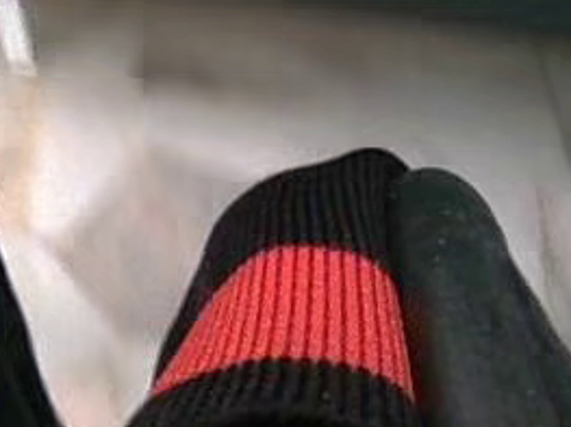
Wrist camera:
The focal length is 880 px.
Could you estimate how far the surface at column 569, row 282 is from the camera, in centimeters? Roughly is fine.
The depth is 96 centimeters.

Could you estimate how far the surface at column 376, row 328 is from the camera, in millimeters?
63 millimeters from the camera.

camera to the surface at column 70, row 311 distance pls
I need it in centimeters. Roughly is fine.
Depth: 92 centimeters.

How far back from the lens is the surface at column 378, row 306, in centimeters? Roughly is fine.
6 centimeters from the camera.

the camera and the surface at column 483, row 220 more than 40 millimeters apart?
yes

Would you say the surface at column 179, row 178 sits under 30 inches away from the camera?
no

